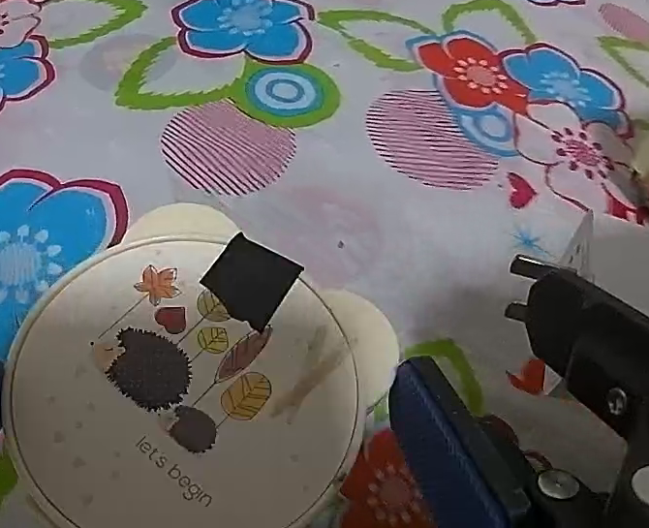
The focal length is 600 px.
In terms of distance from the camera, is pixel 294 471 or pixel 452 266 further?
pixel 452 266

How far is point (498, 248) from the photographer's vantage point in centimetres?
21.4

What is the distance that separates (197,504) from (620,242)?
104 mm

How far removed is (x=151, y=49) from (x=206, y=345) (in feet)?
0.655

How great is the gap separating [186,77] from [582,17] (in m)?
0.263

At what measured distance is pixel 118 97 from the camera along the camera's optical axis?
0.241 m

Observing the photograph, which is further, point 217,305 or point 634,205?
point 634,205

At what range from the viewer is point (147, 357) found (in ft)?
0.373

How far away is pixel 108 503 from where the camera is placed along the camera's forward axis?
0.097m

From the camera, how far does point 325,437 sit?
11.1 cm

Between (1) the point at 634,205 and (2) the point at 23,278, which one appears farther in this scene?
(1) the point at 634,205

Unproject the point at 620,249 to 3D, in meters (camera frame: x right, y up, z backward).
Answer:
(0.068, 0.002, -0.124)

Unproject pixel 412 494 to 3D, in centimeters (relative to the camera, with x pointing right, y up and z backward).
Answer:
(2.7, -6.4, -15.7)

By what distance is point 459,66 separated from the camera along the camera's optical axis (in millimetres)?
285

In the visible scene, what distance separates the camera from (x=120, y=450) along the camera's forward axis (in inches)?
4.04

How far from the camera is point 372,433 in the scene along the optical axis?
0.166 meters

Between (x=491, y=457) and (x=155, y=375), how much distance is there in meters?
0.064

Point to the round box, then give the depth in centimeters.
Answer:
[184,400], 11.0 centimeters
